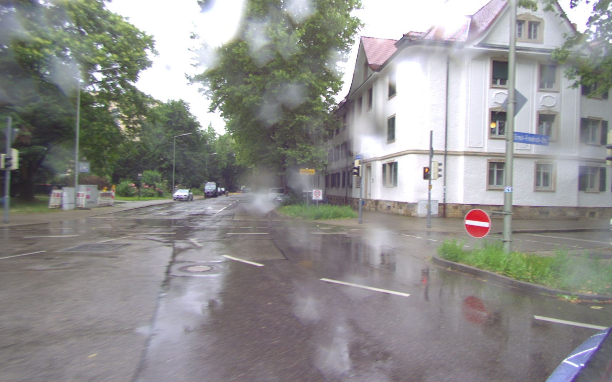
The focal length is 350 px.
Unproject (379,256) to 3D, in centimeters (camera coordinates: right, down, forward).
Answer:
(534, 457, 2530)

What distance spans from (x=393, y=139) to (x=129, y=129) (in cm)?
2247

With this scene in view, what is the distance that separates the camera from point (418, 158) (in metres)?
20.7

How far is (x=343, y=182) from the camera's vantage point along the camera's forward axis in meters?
36.9

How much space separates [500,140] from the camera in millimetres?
20967

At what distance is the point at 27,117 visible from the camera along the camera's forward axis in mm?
19092

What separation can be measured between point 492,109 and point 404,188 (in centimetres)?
678

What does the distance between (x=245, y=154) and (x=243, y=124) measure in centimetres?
945

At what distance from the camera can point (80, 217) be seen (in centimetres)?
1801

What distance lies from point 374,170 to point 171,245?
19603 mm

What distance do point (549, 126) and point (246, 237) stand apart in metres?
20.5

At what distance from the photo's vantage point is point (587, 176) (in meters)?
22.4

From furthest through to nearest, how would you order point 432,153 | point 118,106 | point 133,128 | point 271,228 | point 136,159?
point 136,159 → point 133,128 → point 118,106 → point 432,153 → point 271,228

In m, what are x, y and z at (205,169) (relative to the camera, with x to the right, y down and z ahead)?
(-20.17, -4.08, 68.67)

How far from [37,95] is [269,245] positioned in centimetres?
1941

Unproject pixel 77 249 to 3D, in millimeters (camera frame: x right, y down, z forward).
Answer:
(-5560, 1364, 8295)

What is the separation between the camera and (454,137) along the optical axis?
20959 mm

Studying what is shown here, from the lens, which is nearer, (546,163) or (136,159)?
(546,163)

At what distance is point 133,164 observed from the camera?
58351 mm

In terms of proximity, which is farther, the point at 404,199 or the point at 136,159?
the point at 136,159

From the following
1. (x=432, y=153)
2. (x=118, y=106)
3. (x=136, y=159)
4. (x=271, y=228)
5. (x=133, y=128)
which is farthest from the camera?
(x=136, y=159)

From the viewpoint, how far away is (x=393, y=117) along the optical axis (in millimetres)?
23538

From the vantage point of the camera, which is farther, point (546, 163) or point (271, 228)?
point (546, 163)
